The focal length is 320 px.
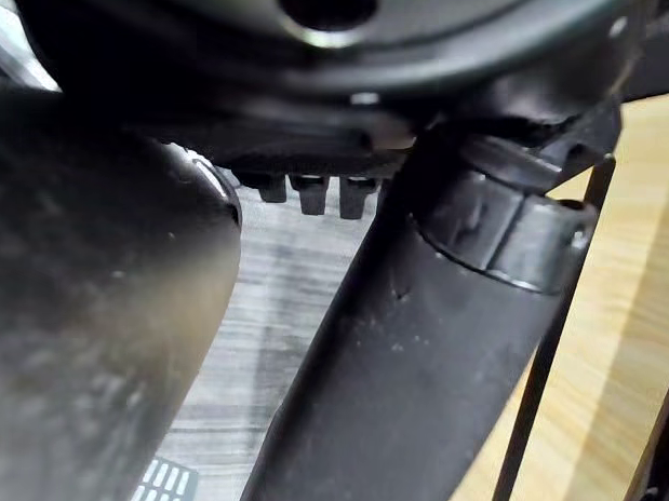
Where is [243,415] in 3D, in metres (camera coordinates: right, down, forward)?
(-0.201, 0.365, 0.708)

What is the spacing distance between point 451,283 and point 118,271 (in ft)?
0.211

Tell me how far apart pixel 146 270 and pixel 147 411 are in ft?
0.095

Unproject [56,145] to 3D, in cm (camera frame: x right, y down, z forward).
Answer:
(-7.6, -2.9, 9.3)

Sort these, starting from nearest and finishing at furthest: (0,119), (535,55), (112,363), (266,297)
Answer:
(535,55) < (112,363) < (0,119) < (266,297)

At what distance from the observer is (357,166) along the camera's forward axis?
70mm

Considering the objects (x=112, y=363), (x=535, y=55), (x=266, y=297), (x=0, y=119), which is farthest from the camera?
(x=266, y=297)

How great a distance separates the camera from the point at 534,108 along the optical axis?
0.045m

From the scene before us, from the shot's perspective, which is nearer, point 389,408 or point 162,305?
point 389,408

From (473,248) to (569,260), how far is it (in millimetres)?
15

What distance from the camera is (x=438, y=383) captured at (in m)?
0.049

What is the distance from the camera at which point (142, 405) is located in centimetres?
6.3

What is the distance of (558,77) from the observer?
41 millimetres

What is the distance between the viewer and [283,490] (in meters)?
0.054

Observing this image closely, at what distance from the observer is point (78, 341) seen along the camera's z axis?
5.5 cm

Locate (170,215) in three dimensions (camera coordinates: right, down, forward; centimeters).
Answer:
(-3.7, -0.8, 7.5)

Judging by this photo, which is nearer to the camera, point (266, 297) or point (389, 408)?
point (389, 408)

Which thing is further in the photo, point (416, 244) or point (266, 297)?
point (266, 297)

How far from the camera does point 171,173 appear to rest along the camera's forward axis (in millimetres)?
83

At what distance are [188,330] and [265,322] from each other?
0.619m

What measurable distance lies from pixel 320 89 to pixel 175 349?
0.207ft

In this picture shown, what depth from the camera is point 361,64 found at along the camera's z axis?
42 mm
